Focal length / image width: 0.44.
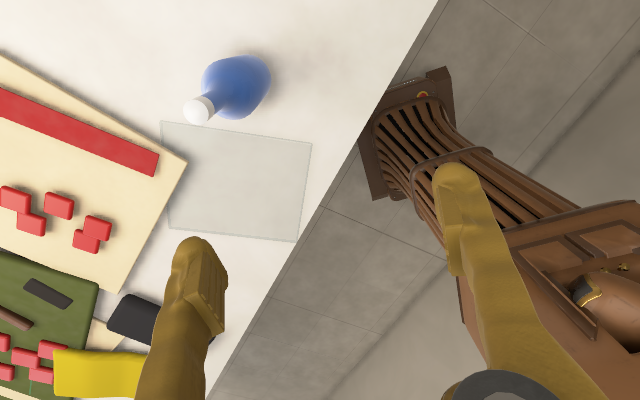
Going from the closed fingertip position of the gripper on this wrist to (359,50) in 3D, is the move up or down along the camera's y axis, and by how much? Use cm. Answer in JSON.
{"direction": "up", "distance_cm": 35.2}

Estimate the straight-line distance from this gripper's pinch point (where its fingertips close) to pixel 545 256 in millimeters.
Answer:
495

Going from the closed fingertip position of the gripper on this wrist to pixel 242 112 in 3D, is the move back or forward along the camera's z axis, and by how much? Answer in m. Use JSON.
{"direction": "forward", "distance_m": 0.392}

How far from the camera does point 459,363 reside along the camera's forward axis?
1.56 meters

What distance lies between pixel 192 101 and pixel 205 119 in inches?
1.00

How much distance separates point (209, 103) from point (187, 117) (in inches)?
1.34

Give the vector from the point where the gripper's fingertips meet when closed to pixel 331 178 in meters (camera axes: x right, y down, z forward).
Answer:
(0.031, -0.072, 0.678)

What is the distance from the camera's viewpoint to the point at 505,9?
1.27 meters

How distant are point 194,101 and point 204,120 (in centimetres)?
2.5

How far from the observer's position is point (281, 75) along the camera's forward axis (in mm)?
686

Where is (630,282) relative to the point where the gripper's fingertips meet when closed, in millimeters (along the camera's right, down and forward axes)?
(400, 94, 244)

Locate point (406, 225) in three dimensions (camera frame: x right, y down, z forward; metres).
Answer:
(0.526, 0.155, 1.785)

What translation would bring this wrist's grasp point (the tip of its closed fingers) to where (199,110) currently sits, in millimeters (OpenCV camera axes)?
(-152, -124, 233)

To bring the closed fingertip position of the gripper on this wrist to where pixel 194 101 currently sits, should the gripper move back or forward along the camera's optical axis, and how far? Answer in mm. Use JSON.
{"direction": "forward", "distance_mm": 232}

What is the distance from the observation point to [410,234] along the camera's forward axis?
181.8 cm

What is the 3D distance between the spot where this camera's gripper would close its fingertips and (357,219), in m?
1.64

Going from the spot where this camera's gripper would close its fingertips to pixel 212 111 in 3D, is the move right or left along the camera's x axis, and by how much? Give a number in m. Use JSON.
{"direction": "left", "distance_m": 0.144}

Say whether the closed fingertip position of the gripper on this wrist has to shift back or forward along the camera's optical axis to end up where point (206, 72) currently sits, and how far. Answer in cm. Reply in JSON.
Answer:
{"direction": "forward", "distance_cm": 36.9}

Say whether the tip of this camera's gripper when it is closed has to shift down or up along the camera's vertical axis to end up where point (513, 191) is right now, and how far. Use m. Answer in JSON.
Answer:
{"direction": "up", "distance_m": 0.032}

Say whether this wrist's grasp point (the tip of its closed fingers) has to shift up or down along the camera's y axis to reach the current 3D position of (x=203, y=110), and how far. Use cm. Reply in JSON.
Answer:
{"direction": "up", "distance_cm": 12.5}
